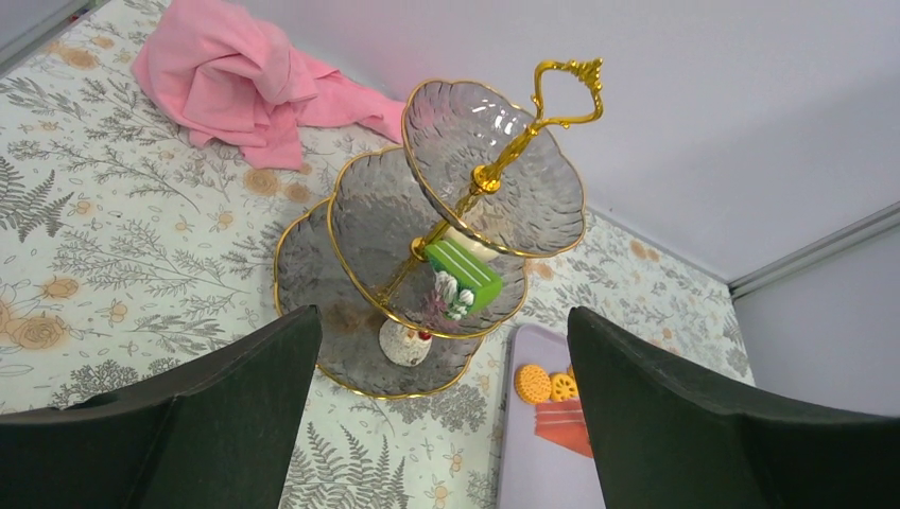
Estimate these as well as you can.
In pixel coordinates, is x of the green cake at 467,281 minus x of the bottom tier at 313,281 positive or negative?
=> positive
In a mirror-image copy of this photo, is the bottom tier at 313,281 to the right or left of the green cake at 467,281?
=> right
